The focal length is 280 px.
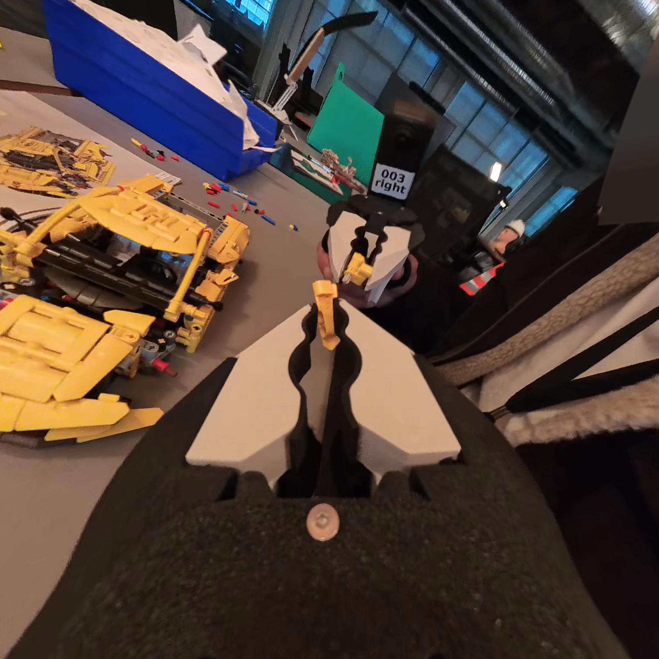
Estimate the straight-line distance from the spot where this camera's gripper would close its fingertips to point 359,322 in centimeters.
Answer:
4.3

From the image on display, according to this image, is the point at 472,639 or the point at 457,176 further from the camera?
the point at 457,176

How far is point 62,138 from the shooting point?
31.9 cm

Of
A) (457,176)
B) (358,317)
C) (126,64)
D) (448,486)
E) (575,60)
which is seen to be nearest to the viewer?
(448,486)

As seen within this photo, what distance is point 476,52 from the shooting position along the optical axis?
14.689 ft

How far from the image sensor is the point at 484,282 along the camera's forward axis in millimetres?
1822

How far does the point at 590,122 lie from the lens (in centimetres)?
414.7

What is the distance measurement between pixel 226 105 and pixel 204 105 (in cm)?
8.1

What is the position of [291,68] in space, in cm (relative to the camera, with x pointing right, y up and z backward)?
(-15.9, 109.9, -116.6)

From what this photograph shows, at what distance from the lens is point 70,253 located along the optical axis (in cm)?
17.2

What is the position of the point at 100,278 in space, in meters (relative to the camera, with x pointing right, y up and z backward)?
(-0.141, 0.031, -0.170)

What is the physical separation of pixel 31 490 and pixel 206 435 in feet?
0.423

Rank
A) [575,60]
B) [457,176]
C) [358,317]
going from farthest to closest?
[575,60] > [457,176] > [358,317]

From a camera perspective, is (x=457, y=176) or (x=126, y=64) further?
(x=457, y=176)

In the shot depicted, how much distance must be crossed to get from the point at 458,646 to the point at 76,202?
0.836 feet

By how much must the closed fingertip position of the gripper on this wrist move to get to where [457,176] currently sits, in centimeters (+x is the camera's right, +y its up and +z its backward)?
(55.6, 64.8, -104.7)

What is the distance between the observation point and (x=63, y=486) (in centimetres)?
13.2

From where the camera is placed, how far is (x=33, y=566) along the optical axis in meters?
0.112

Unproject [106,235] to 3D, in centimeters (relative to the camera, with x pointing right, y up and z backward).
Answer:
(-16.7, 7.0, -20.7)

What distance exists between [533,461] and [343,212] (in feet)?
0.874

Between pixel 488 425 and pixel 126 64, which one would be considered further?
pixel 126 64

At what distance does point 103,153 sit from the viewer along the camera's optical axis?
34.2 centimetres

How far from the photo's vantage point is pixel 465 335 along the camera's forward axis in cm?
35.7

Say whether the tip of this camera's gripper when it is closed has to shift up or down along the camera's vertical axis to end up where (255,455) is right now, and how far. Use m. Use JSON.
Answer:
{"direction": "down", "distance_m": 0.044}

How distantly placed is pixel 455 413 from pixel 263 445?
0.051 metres

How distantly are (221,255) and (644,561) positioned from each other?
1.055 ft

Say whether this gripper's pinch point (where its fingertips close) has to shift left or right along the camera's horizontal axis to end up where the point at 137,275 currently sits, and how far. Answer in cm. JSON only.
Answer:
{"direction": "left", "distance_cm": 13.0}
